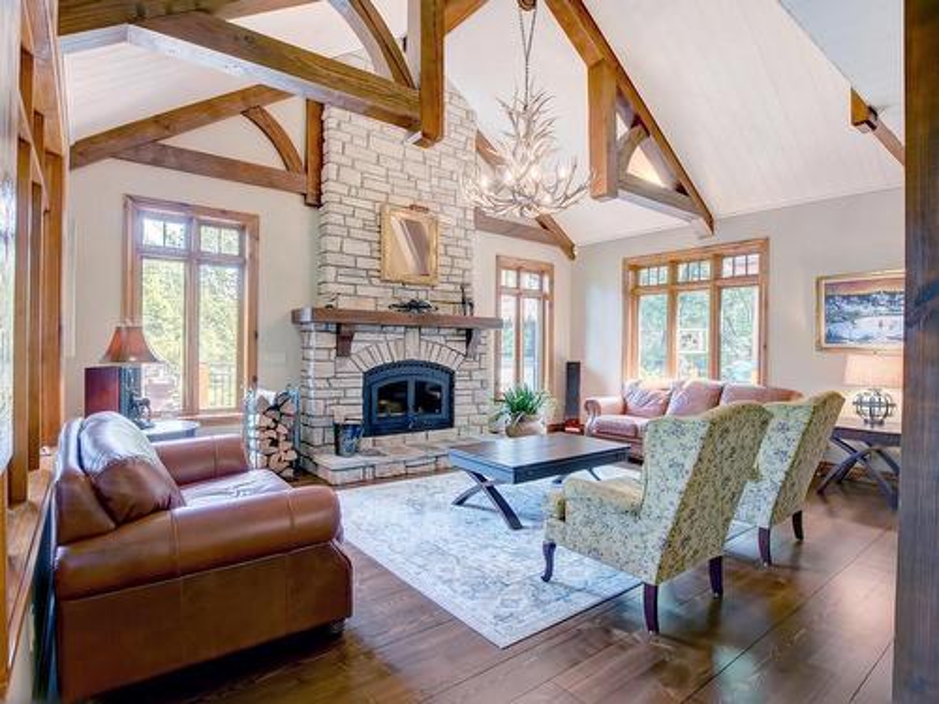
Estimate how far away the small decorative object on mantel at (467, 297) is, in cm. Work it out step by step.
Opposite edges: (463, 283), (470, 315)
True size: about 41.5 cm
Size in pixels = sqrt((470 - 463)^2 + (315 - 283)^2) = 33 px
Focal length: about 530 px
Depth = focal length * true size / size in pixels = 530 * 41.5 / 33 = 666.5 cm
